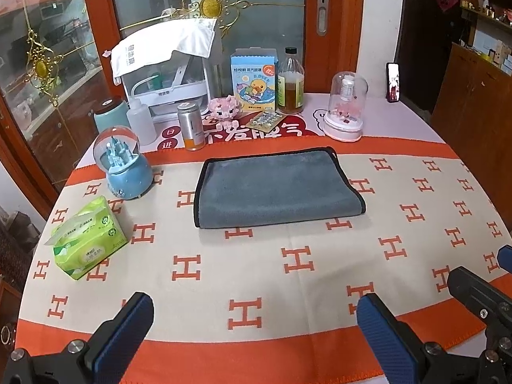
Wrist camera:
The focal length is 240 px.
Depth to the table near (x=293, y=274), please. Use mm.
358 millimeters
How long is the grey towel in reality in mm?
297 millimeters
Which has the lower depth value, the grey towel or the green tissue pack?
the green tissue pack
